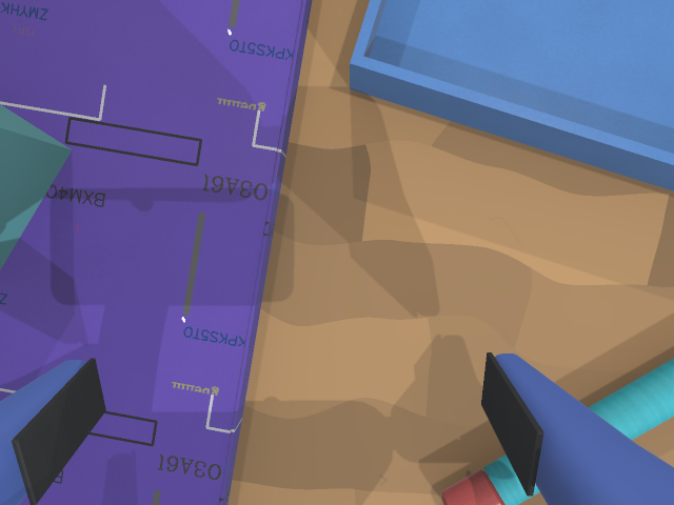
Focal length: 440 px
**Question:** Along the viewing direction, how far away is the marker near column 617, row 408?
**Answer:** 4.6 inches

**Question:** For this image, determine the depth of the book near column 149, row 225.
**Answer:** 4.7 inches

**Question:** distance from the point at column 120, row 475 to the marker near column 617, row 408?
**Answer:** 5.4 inches

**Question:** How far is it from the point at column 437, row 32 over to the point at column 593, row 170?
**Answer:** 2.3 inches

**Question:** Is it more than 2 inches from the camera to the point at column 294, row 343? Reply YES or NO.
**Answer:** YES

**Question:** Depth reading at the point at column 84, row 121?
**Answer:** 4.7 inches

